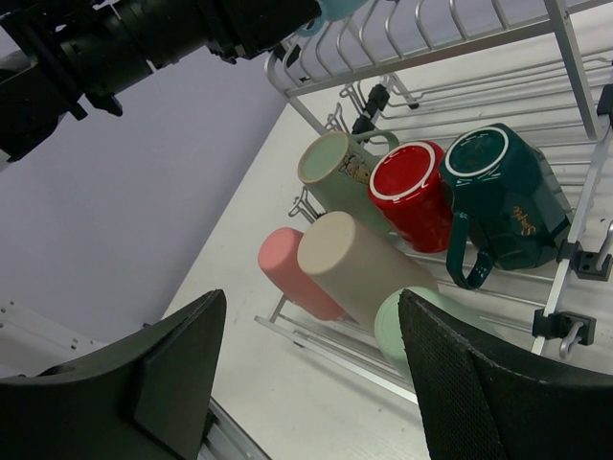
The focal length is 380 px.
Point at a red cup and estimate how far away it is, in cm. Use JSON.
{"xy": [405, 189], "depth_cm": 34.1}
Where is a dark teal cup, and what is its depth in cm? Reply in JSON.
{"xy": [511, 208], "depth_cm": 26.7}
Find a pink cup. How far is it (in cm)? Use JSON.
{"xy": [278, 258], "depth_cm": 37.7}
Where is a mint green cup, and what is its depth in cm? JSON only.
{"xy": [335, 167], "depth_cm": 39.3}
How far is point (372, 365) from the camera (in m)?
0.422
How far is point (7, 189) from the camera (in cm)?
66.5
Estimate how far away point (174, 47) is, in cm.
30.4
